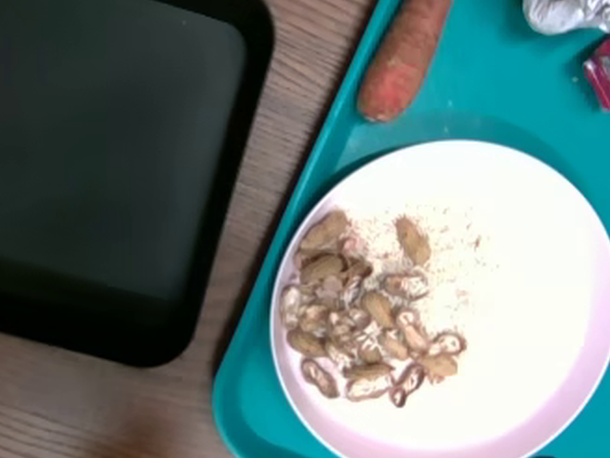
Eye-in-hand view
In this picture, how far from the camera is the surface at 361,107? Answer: About 31.5 cm
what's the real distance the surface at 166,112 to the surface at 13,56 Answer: About 8.1 cm
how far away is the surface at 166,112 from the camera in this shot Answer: About 30.9 cm
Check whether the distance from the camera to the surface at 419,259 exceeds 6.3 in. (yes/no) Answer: Yes
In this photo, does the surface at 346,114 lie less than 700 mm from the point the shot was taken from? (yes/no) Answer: Yes
